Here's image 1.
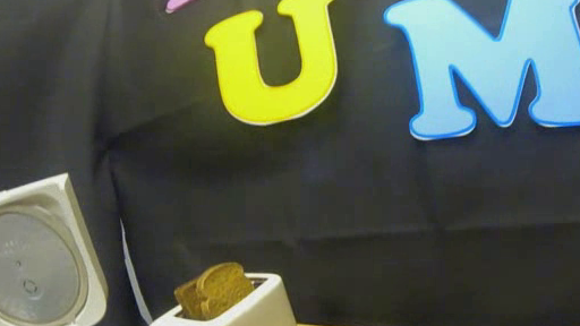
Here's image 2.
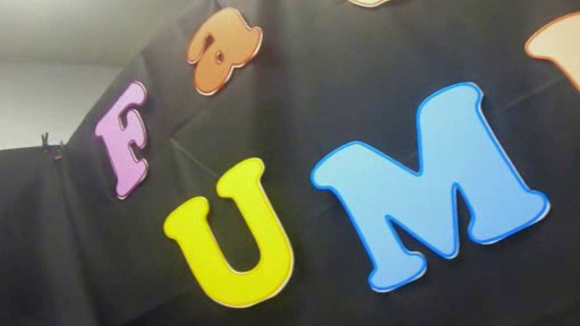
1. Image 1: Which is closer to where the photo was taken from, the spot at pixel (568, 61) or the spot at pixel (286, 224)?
the spot at pixel (568, 61)
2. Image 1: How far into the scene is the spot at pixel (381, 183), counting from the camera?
around 61.2 centimetres
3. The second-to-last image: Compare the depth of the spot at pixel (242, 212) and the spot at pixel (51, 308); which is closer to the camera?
the spot at pixel (51, 308)
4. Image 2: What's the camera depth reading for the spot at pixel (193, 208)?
around 83.8 centimetres
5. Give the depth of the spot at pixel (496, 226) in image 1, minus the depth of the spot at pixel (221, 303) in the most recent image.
-26.5 centimetres
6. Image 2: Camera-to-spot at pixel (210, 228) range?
around 81.0 centimetres
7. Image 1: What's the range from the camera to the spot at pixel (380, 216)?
around 61.2 centimetres
